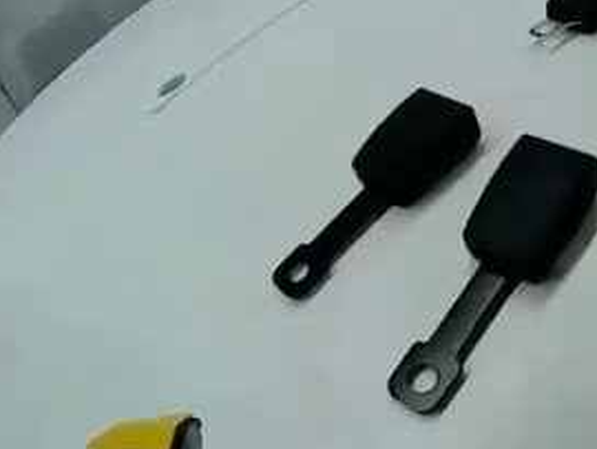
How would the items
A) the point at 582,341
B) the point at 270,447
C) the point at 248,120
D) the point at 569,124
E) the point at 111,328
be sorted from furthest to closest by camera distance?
the point at 248,120
the point at 111,328
the point at 569,124
the point at 270,447
the point at 582,341

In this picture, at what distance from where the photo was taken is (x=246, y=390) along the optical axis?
24.0 centimetres

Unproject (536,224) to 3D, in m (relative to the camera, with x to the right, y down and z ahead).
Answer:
(0.109, 0.001, 0.195)

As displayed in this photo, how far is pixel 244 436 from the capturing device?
22.5 centimetres

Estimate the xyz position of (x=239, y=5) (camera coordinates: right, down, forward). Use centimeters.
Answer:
(-9.5, -28.5, 57.9)

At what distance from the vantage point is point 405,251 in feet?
0.81

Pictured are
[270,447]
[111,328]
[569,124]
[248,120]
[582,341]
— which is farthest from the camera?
[248,120]

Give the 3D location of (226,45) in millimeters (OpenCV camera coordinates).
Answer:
(-92, -199, 507)

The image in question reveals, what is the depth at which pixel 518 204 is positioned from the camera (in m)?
0.20

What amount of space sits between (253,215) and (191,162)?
0.10 m

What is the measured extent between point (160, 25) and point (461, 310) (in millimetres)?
651

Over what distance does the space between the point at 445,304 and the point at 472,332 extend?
0.02 meters

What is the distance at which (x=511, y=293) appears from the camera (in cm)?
20.6

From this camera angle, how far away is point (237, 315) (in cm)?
27.2

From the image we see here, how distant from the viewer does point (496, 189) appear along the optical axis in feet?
0.70

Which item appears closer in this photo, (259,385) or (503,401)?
(503,401)

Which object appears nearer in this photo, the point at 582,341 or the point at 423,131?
the point at 582,341

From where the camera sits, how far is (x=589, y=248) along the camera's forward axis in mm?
200

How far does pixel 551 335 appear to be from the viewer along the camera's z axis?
0.19 m

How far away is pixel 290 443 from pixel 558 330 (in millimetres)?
139

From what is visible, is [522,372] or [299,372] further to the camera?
[299,372]

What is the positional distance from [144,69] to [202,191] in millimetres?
303

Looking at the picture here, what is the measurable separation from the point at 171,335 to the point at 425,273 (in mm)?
163
